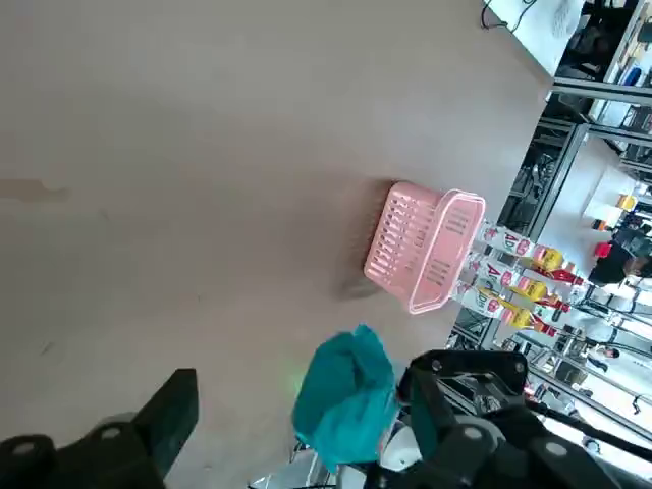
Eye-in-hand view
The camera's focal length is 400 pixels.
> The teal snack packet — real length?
73mm, roughly.
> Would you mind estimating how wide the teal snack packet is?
My estimate is 52mm.
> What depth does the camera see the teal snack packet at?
The teal snack packet sits about 200mm away.
